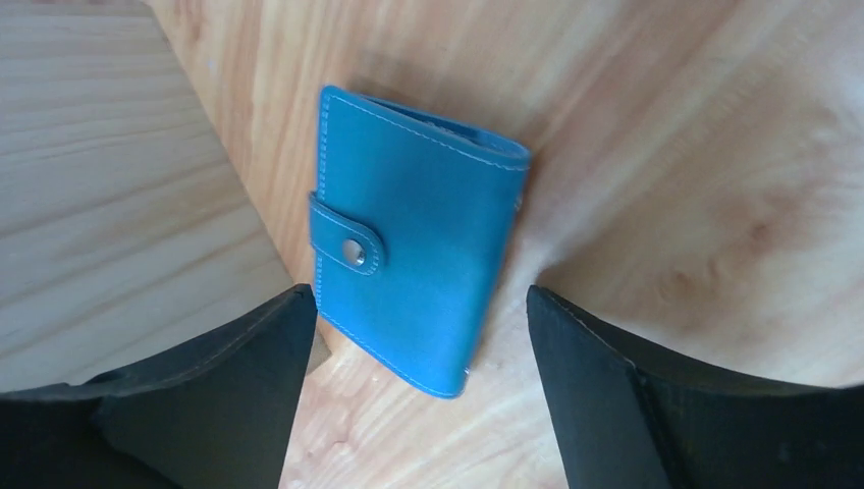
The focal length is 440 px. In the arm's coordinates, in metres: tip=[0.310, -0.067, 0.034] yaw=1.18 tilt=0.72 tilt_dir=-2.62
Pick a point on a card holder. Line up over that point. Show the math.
Card holder: pixel (415, 196)
Spot straight below the gripper: (416, 290)
Offset right in the picture ≈ 0.001 m
Offset up in the picture ≈ 0.035 m
Picture right, in the arm's axes = (cos(yaw), sin(yaw)) = (cos(1.18), sin(1.18)) = (0.381, 0.925)
Picture up, in the arm's axes = (-sin(yaw), cos(yaw)) = (-0.925, 0.381)
Move = offset right × picture right + offset up × picture up = 0.001 × (0.381, 0.925) + 0.035 × (-0.925, 0.381) = (-0.032, 0.014) m
New position = tip + move = (0.310, -0.067) + (-0.032, 0.014) = (0.278, -0.053) m
Length of the move = √((-0.032)² + 0.014²) = 0.035 m
Lined up to begin with (within 0.02 m)? 0.035 ≥ 0.02, so no
